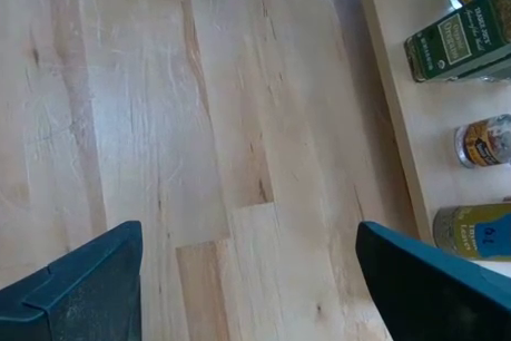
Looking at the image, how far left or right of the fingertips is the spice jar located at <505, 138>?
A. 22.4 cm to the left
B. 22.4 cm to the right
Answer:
B. 22.4 cm to the right
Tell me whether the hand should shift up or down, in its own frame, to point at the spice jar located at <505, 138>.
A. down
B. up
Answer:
A. down
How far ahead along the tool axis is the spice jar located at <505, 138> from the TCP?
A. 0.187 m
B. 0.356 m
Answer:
A. 0.187 m
